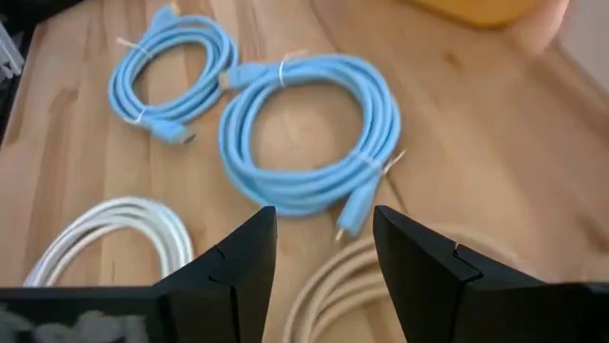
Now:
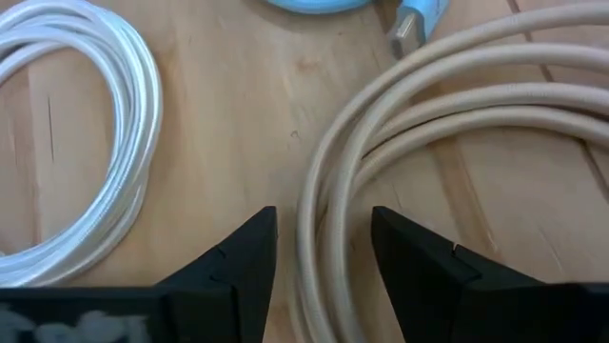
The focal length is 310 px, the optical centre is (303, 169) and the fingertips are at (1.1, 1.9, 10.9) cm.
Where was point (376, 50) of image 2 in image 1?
[329, 239]
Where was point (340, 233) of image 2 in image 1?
out of view
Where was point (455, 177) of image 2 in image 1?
[379, 328]
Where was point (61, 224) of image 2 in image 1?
out of view
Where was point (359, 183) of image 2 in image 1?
[317, 332]
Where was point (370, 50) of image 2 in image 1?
[326, 239]
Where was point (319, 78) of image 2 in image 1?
[296, 256]
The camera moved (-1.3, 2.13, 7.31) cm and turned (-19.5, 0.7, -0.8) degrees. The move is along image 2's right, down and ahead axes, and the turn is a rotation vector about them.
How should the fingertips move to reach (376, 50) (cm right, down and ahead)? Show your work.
Match in image 1: (329, 239)
Lens distortion: small
Corrected for the turn = (329, 239) rotated by (19.5, -0.7, 0.8) degrees = (324, 132)
Disparity in y = 132 - 50 = 82 px
Pixels from centre = 132 - 169 = -37 px
Depth = (focal length * move down - pixels from centre * move ahead) / disparity = (310 * 2.13 - (-37) * 7.31) / 82 = (660.3 - (-270.47)) / 82 = 930.77 / 82 = 11.4 cm
Right of the camera = (x - centre x) * depth / focal length = (376 - 303) * 11.4 / 310 = 2.7 cm
Down from the camera = (y - centre y) * depth / focal length = (50 - 169) * 11.4 / 310 = -4.4 cm
From the fingertips = (right, down, depth) - fingertips = (2.7, -4.4, 11.4) - (1.1, 1.9, 10.9) = (1.6, -6.3, 0.5) cm
Between the fingers? no
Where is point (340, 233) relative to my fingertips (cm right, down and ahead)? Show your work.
Match in image 1: out of view, so can't triangulate
Depth ≈ 9.7 cm
Right of the camera = (x - centre x) * depth / focal length = (340 - 303) * 9.7 / 310 = 1.2 cm
Down from the camera = (y - centre y) * depth / focal length = (233 - 169) * 9.7 / 310 = 2.0 cm
From the fingertips = (right, down, depth) - fingertips = (1.2, 2.0, 9.7) - (1.1, 1.9, 10.9) = (0.1, 0.1, -1.2) cm
Between the fingers? yes
